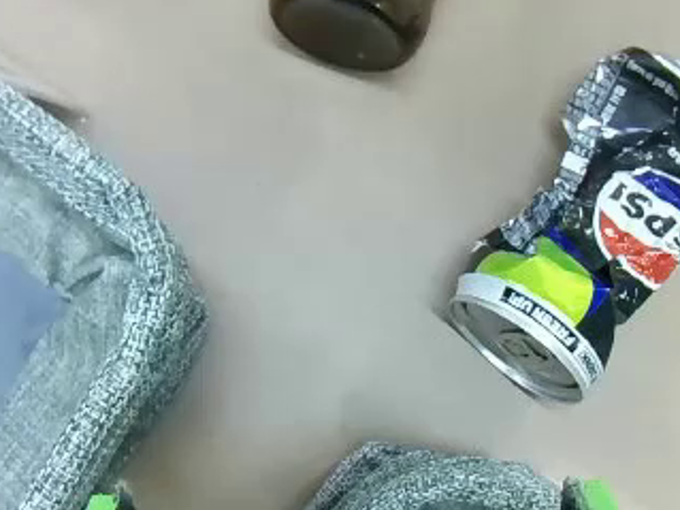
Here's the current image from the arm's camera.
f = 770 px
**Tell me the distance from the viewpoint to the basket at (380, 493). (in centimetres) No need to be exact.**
18 centimetres

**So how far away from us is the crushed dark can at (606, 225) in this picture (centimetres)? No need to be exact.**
24 centimetres

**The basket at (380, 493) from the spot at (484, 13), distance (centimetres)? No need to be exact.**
20 centimetres

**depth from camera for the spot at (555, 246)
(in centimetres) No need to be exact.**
24 centimetres

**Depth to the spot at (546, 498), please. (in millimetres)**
182 millimetres

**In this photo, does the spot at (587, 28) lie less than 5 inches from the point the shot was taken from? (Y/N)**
N

